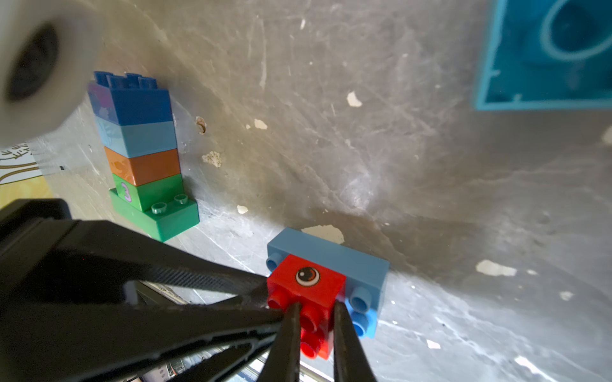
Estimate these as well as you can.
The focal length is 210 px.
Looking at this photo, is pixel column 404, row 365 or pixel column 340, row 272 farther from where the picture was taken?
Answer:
Pixel column 404, row 365.
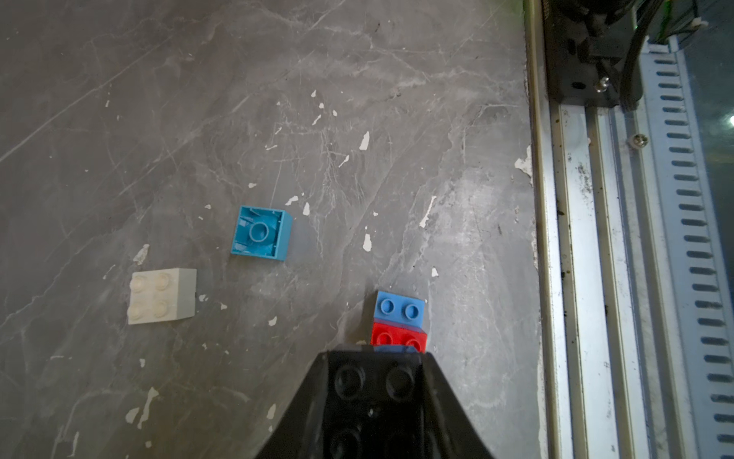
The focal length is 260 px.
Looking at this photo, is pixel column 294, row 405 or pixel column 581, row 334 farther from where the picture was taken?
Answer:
Pixel column 581, row 334.
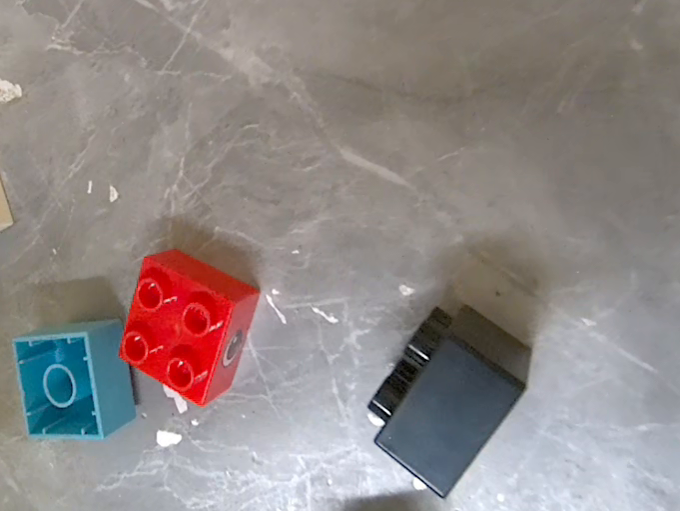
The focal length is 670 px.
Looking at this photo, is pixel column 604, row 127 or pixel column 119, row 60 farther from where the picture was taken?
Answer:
Pixel column 119, row 60.
